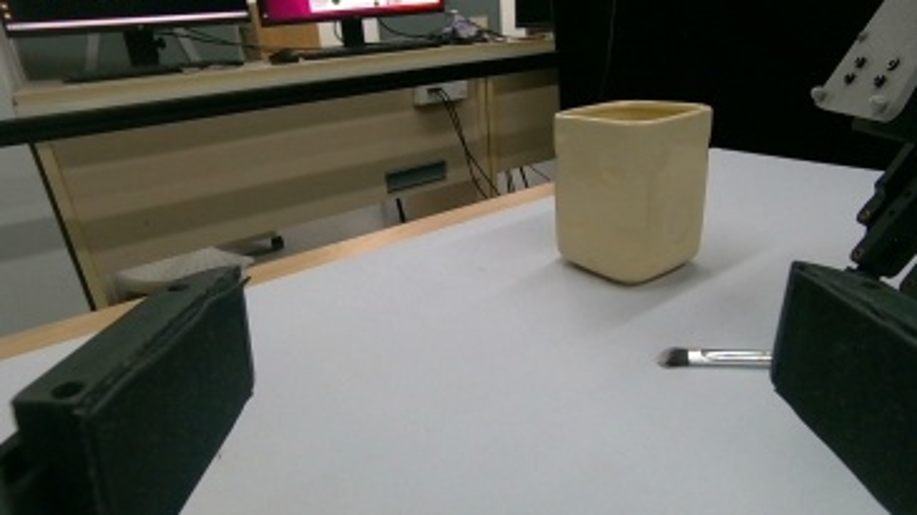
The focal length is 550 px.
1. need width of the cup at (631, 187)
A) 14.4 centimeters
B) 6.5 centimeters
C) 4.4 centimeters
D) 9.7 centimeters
D) 9.7 centimeters
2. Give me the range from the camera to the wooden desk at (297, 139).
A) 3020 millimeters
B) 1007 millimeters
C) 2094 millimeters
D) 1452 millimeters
D) 1452 millimeters
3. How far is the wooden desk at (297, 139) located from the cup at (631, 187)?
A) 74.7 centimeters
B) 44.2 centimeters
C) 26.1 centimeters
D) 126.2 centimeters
D) 126.2 centimeters
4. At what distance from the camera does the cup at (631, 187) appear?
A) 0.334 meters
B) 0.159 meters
A) 0.334 meters
